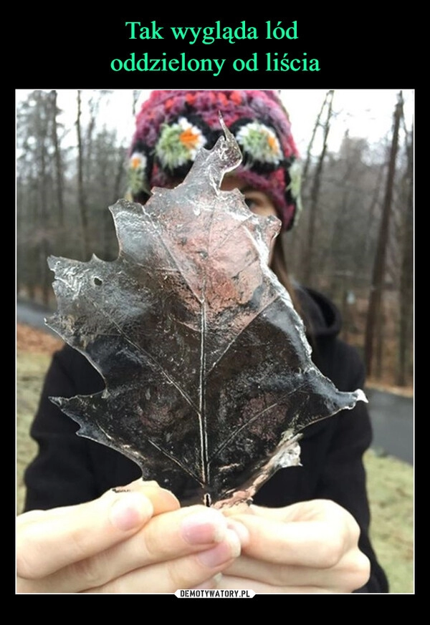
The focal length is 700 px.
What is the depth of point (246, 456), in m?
0.679
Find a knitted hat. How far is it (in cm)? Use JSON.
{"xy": [203, 129], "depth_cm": 87.8}
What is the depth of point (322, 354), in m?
1.008
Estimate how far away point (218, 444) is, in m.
0.677
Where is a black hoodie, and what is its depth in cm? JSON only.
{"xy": [289, 485], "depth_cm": 99.4}
